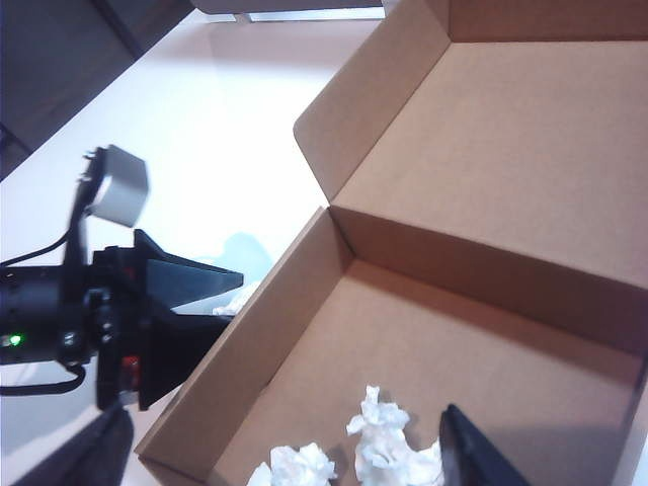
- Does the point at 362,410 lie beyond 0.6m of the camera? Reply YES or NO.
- NO.
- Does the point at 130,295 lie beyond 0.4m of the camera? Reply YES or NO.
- NO.
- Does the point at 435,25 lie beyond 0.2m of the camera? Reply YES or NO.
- YES.
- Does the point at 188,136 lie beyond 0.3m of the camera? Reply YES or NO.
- YES.
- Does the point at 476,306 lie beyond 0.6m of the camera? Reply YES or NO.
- NO.
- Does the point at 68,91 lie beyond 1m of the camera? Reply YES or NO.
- YES.
